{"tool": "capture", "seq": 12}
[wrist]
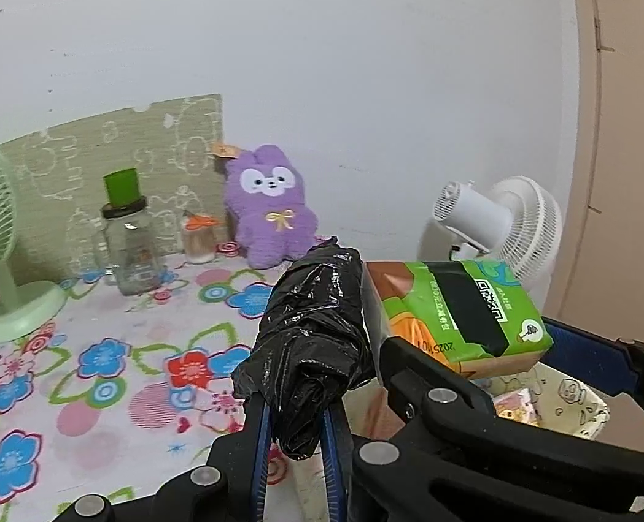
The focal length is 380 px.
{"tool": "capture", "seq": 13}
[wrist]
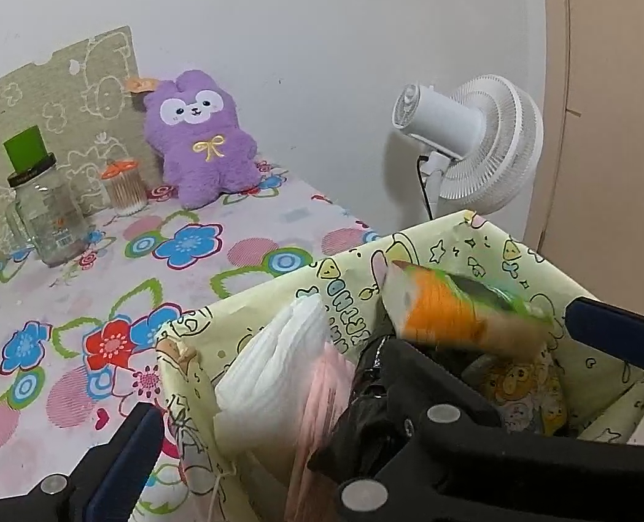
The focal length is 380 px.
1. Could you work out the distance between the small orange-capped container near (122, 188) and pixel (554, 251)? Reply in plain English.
The vector from the small orange-capped container near (122, 188) to pixel (554, 251) has a length of 1229 mm.
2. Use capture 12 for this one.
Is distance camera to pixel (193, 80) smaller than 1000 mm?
yes
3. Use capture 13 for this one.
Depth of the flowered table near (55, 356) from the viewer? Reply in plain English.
From where the picture was taken, the flowered table near (55, 356) is about 283 mm away.
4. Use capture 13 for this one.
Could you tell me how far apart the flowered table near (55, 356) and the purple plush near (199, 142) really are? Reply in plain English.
The segment joining the flowered table near (55, 356) and the purple plush near (199, 142) has a length of 322 mm.
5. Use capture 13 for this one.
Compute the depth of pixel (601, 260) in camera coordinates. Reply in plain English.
In camera coordinates, pixel (601, 260) has a depth of 921 mm.
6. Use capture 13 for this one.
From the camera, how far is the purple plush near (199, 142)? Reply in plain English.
The distance between the lens and the purple plush near (199, 142) is 470 mm.
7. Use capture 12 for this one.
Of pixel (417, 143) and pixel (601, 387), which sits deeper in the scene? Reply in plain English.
Between pixel (417, 143) and pixel (601, 387), the more distant from the lens is pixel (417, 143).
